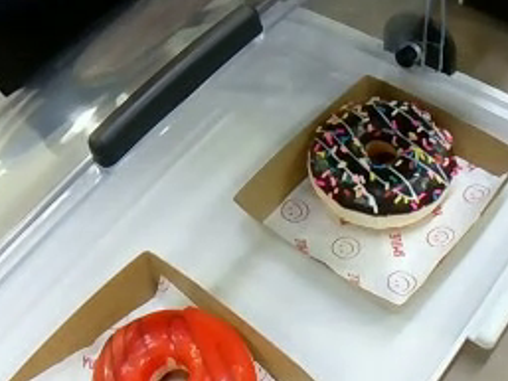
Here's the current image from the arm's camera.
Query: If the photo were rotated a quarter turn clockwise, would the sprinkled donut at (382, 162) end up nearer the top or bottom?
Result: bottom
Query: Which way does the sprinkled donut travel if it's shoved inward, toward the photo's middle, right or left?
Result: left
